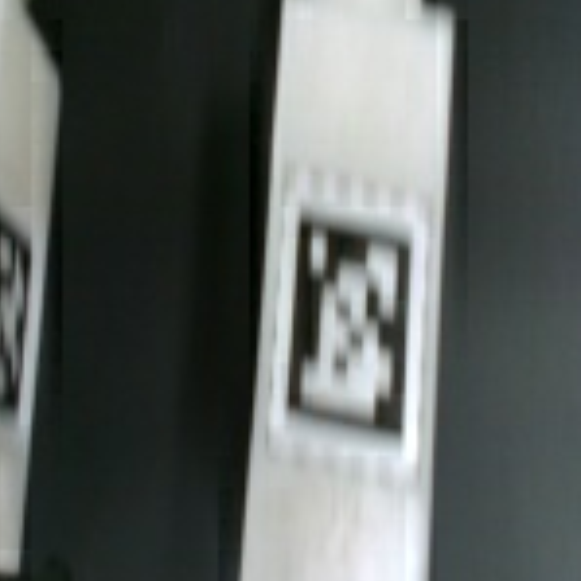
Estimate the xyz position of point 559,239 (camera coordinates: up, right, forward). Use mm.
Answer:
(6, 59, 137)

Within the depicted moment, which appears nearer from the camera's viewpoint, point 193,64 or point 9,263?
point 9,263

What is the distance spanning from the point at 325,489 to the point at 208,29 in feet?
0.222

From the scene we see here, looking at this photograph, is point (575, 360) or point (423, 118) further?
point (575, 360)

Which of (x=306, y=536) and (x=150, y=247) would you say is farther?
(x=150, y=247)

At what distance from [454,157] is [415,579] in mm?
59

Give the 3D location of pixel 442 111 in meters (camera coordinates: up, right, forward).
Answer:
(0.018, 0.027, 0.108)

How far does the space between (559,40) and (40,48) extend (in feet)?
0.370

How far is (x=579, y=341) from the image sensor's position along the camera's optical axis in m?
0.135

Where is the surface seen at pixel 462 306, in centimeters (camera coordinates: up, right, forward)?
(-0.2, 3.8, 13.5)

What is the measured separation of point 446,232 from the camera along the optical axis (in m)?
0.136

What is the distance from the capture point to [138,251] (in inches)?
5.25

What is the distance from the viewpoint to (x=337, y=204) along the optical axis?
0.348 feet

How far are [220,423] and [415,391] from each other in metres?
0.046

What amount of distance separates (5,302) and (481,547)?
9.9 cm

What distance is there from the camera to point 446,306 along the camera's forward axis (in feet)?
0.442

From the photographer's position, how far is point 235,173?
136 mm

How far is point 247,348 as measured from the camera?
0.435 ft

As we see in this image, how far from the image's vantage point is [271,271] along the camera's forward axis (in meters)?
0.105

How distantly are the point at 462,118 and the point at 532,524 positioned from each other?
0.052 m

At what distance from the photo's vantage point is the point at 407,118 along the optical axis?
108 millimetres
